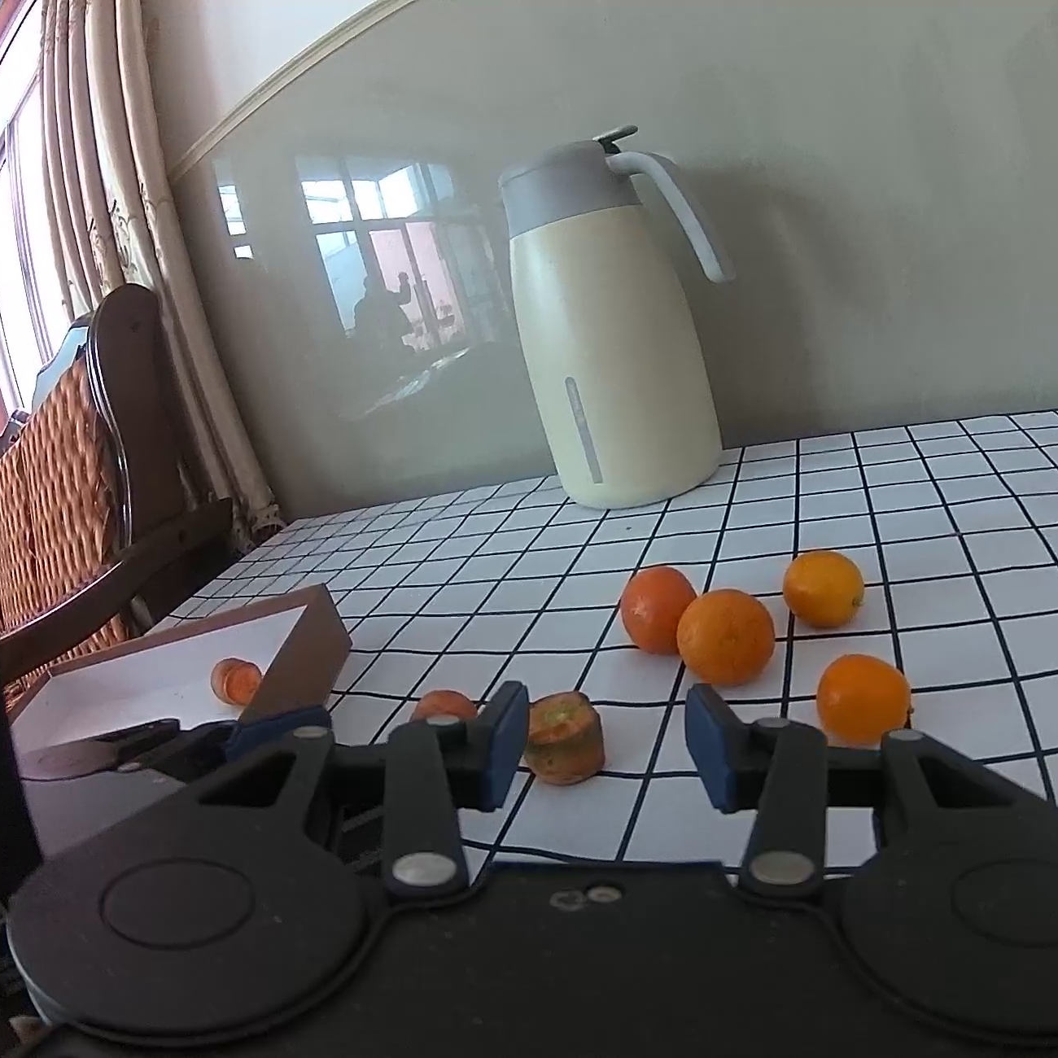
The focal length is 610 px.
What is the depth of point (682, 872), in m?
0.057
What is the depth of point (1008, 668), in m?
0.200
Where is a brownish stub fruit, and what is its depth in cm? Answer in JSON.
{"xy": [563, 747], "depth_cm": 21.3}
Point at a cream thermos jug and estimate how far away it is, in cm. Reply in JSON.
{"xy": [609, 339], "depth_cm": 40.1}
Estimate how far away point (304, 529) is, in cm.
67.4
